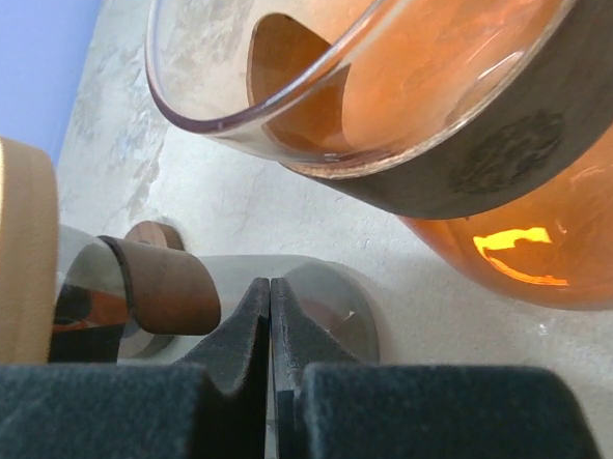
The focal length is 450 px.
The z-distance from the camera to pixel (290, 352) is 8.4cm.
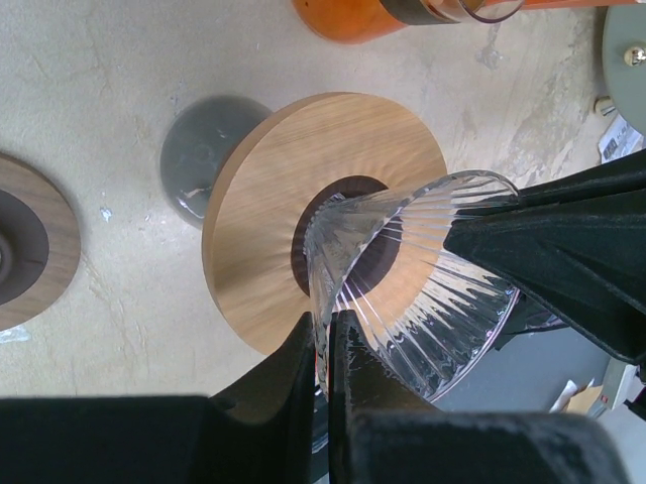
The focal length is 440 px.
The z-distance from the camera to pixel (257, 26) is 27.5cm.
